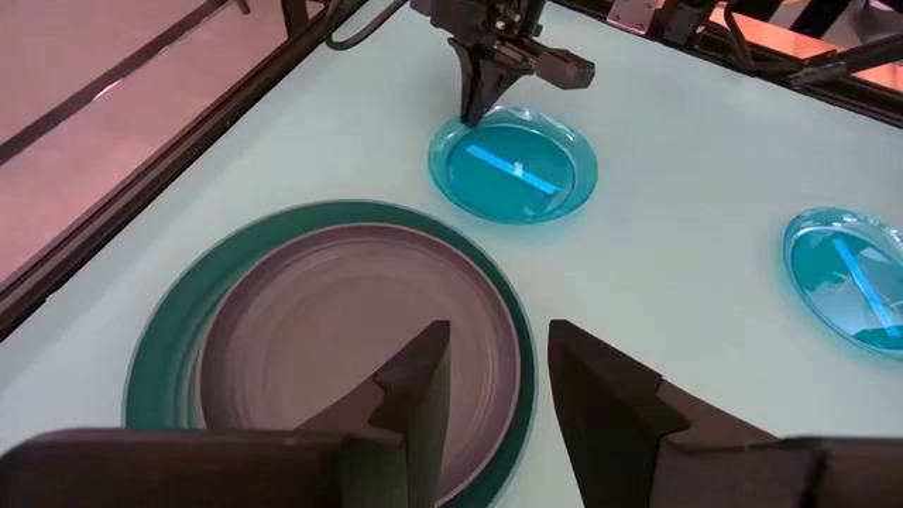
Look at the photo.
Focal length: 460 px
Q1. To back off from the grey plate at pixel x=336, y=298, should the gripper slide right or left?
A1. right

Q2. Looking at the picture, are the fingertips to the right or to the left of the green plate at pixel x=158, y=404?
A2. right

Q3. Would the gripper fingertips undershoot the green plate at pixel x=158, y=404 given a forward move of 70 mm? True or false?
A3. true

